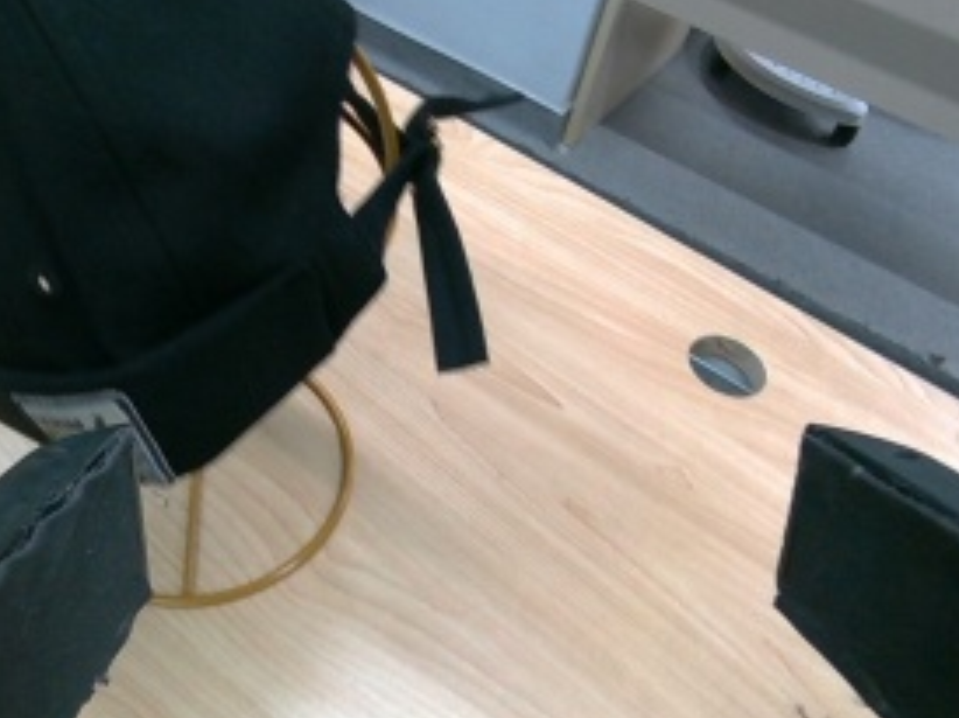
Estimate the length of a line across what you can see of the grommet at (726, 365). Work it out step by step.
Actual span ≈ 4.8 cm
Edges: (689, 347), (761, 383)
Span in pixels = √((761 − 689)² + (383 − 347)²) = 80 px
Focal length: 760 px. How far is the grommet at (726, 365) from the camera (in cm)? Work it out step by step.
Depth = focal length × actual span ÷ span in pixels = 760 × 4.8 ÷ 80 = 45.6 cm
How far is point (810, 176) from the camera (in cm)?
168.0
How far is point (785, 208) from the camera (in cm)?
159.9
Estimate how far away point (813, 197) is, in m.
1.633
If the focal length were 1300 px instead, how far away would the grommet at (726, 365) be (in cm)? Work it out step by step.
Depth = focal length × actual span ÷ span in pixels = 1300 × 4.8 ÷ 80 = 78.0 cm
